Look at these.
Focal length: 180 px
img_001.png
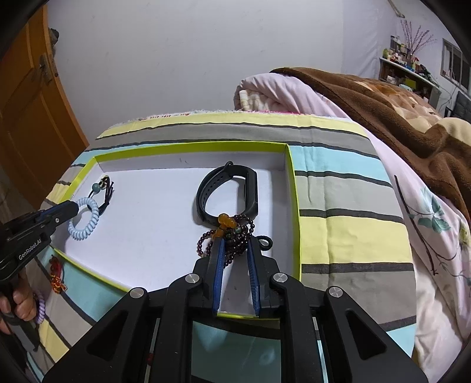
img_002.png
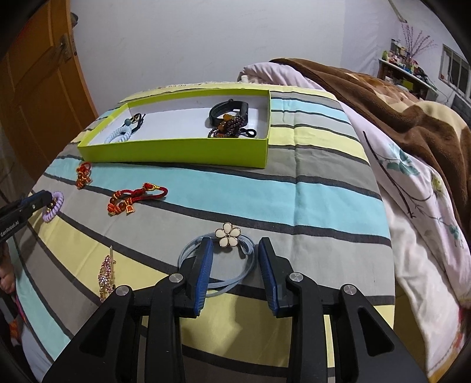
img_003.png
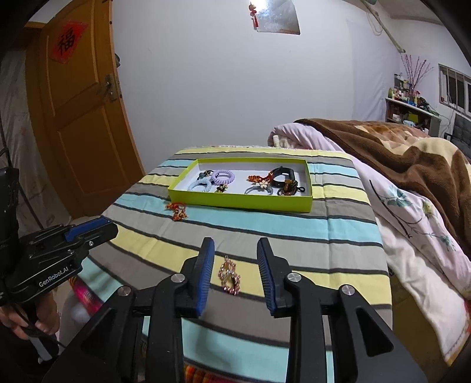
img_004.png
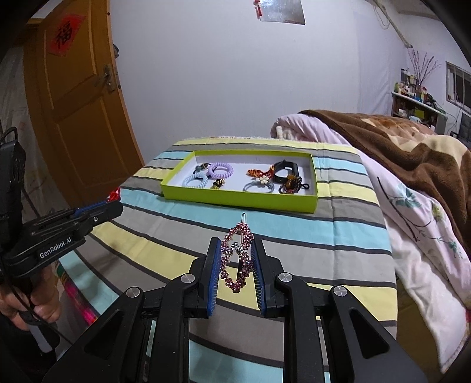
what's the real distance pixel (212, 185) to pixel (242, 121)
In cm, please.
116.9 centimeters
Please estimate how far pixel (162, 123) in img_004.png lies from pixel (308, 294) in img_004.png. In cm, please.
146.9 centimeters
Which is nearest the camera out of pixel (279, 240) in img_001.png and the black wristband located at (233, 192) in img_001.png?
pixel (279, 240) in img_001.png
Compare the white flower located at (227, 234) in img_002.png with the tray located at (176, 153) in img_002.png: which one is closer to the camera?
the white flower
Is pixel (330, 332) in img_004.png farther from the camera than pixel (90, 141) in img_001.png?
no
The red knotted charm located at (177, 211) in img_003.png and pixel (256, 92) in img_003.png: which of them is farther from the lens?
pixel (256, 92) in img_003.png
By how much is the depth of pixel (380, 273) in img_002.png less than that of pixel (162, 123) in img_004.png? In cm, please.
115.7 centimeters
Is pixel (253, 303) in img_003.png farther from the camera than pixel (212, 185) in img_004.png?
no
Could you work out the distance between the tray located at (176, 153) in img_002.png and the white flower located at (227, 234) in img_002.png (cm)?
10.4 centimeters
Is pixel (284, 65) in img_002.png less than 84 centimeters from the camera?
yes
